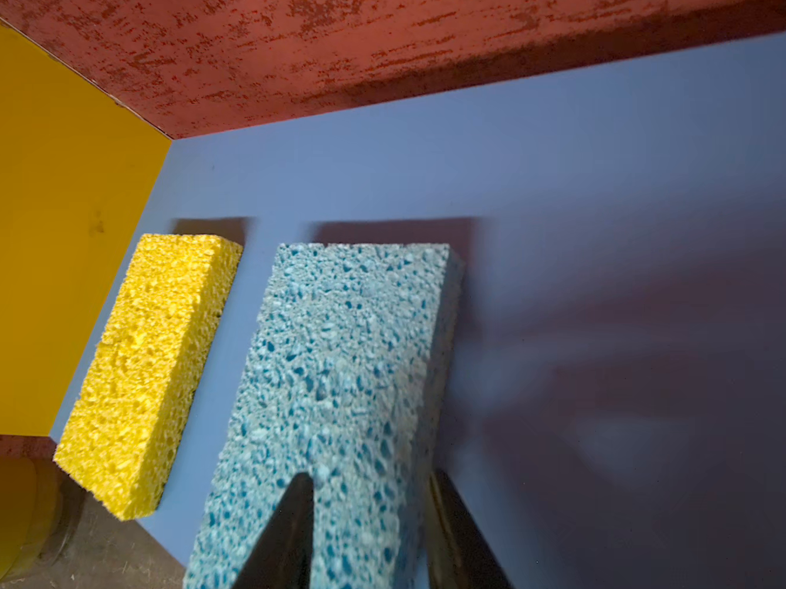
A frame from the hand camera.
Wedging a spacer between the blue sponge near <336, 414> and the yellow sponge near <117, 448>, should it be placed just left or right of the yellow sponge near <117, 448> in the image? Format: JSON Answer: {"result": "right"}
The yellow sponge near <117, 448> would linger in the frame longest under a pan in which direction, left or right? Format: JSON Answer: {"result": "left"}
